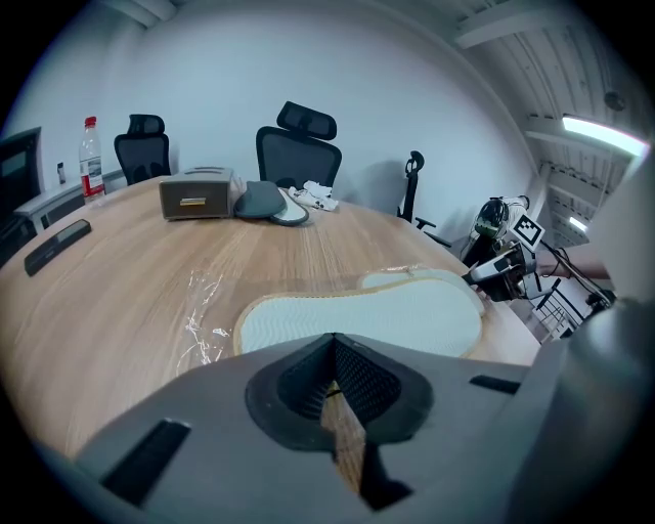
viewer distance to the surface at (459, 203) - 1.560 m
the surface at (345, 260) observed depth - 0.235 m
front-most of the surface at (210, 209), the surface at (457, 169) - the surface at (210, 209)
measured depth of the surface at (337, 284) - 0.184 m
